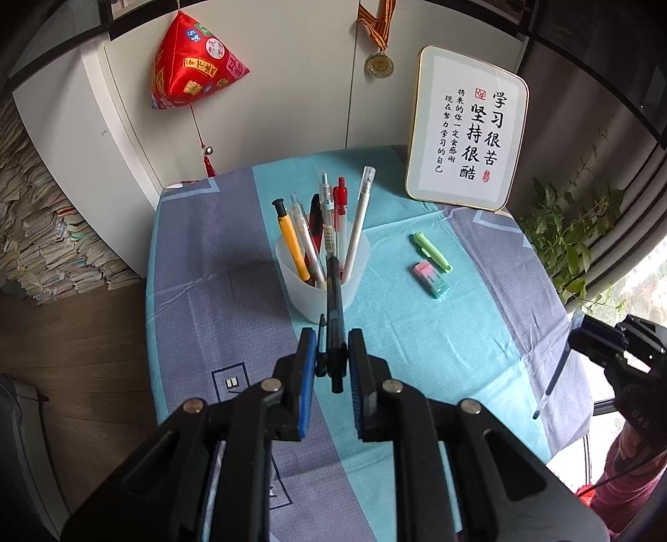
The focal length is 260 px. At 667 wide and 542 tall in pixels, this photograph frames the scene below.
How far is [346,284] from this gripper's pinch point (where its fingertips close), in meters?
0.088

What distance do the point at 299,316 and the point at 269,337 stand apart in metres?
0.040

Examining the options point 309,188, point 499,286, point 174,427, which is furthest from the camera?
point 309,188

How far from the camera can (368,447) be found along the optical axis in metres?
0.209

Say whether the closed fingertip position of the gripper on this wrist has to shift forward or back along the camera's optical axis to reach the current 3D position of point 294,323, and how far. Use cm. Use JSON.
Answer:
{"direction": "forward", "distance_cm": 14.0}

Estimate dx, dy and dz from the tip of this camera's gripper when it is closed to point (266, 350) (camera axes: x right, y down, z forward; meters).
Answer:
(-0.072, 0.048, 0.123)

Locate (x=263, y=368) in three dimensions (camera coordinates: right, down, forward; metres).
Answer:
(-0.074, 0.099, 0.244)

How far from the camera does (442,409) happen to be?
0.224 ft

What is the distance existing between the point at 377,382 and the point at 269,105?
597 millimetres

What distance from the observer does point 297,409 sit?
0.235 ft

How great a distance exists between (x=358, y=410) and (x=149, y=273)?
1.113 feet

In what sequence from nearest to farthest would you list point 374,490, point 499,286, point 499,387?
1. point 374,490
2. point 499,387
3. point 499,286

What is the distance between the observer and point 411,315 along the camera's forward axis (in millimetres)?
282

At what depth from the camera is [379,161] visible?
1.344 feet

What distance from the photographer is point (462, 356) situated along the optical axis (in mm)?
259

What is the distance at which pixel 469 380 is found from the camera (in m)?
0.245

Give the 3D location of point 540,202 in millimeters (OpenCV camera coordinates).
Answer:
(524, -178, 478)

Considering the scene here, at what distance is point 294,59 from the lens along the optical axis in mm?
392

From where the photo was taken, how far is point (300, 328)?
268mm

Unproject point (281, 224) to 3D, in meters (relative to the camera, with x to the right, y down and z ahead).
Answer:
(-0.043, -0.038, 0.196)

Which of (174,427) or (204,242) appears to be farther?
(204,242)

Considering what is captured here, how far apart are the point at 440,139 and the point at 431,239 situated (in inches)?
5.81

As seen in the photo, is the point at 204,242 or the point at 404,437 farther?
the point at 204,242

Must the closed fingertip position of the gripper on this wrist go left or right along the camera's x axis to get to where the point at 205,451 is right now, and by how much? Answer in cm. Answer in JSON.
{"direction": "left", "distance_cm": 3.7}

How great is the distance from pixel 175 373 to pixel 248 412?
0.235 meters

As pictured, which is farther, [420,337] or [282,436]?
[420,337]

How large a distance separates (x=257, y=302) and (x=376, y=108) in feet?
1.861
